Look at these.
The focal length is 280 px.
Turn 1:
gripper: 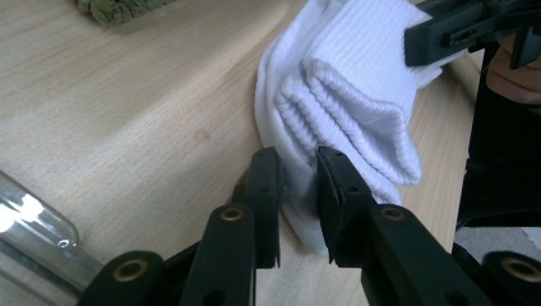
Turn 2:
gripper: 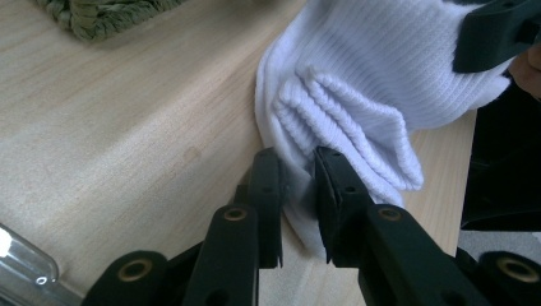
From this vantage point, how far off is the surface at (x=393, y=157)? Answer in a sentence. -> The surface at (x=393, y=157) appears at a camera distance of 0.103 metres.
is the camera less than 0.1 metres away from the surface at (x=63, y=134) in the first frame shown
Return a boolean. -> true
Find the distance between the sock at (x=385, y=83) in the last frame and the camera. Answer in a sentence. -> From the lens, the sock at (x=385, y=83) in the last frame is about 0.105 metres away.
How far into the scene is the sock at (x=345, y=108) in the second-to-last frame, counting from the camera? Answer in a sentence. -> The image puts the sock at (x=345, y=108) in the second-to-last frame at a depth of 0.098 metres.
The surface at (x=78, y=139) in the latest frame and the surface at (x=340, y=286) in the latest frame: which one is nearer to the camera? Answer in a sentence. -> Between the surface at (x=78, y=139) in the latest frame and the surface at (x=340, y=286) in the latest frame, the one that comes first in depth is the surface at (x=78, y=139) in the latest frame.
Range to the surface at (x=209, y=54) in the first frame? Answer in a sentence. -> Seen from the camera, the surface at (x=209, y=54) in the first frame lies at a depth of 0.115 metres.
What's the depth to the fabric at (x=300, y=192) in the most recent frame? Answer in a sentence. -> The distance from the camera to the fabric at (x=300, y=192) in the most recent frame comes out to 0.093 metres.
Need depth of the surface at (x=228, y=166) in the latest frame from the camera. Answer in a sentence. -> The scene depth at the surface at (x=228, y=166) in the latest frame is 0.104 metres.
